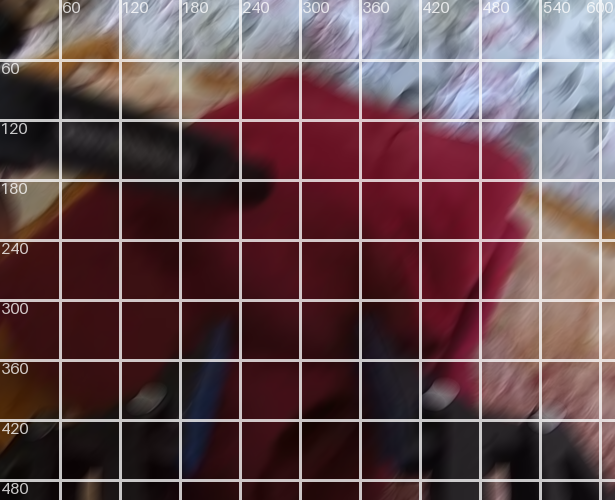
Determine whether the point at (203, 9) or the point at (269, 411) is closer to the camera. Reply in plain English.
From the camera's viewpoint, the closer of the point at (203, 9) and the point at (269, 411) is the point at (269, 411).
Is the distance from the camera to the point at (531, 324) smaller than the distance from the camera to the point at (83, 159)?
no
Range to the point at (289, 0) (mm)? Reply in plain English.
The point at (289, 0) sits 345 mm from the camera.
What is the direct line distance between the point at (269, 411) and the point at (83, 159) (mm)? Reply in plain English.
The estimated distance from the point at (83, 159) to the point at (269, 411) is 84 mm.
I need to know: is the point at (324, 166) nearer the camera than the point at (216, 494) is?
no
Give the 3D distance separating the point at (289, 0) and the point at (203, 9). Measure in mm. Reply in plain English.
The straight-line distance between the point at (289, 0) and the point at (203, 9) is 141 mm.
